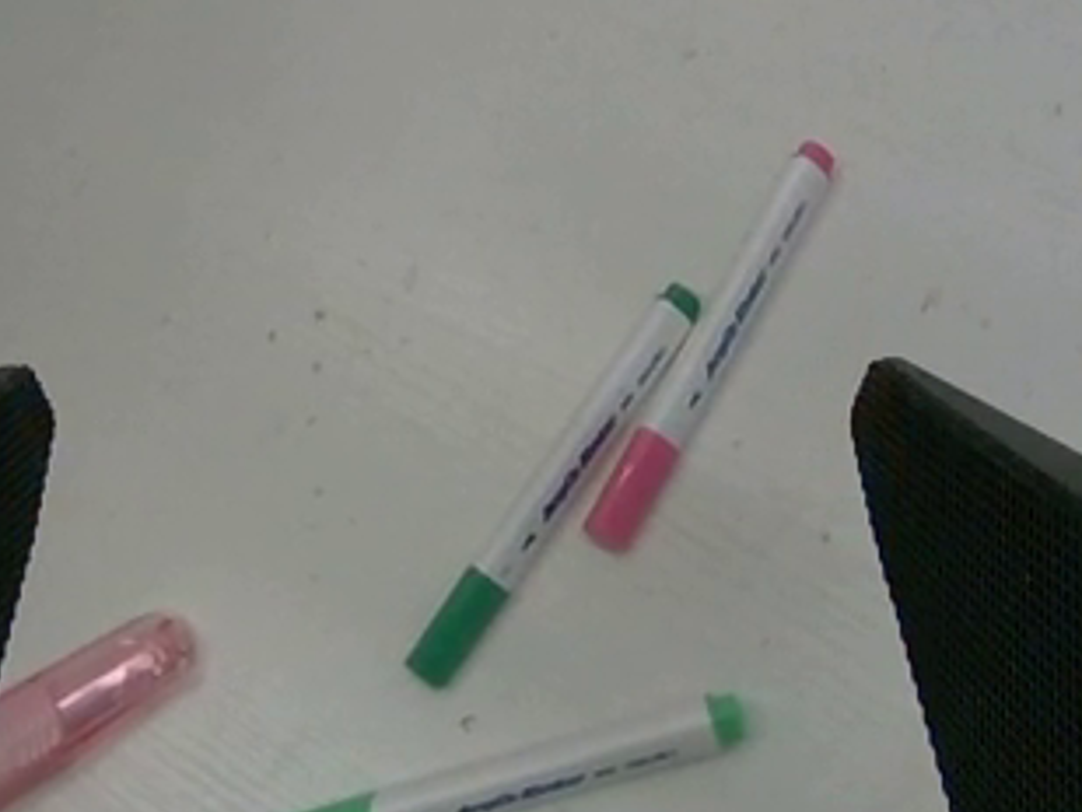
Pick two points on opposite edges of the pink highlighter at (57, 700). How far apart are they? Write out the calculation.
Physical size ≈ 2.3 cm
Edge pixels: (39, 672), (87, 746)
Apparent size = √((87 − 39)² + (746 − 672)²) = 88 px
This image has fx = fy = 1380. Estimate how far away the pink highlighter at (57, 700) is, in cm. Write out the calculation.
Depth = focal length × physical size / apparent size = 1380 × 2.3 / 88 = 36.1 cm
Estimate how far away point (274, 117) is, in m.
0.44
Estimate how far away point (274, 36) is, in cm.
45.3
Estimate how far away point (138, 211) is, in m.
0.44
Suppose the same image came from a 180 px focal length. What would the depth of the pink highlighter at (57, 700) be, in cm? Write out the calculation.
Depth = focal length × physical size / apparent size = 180 × 2.3 / 88 = 4.7 cm
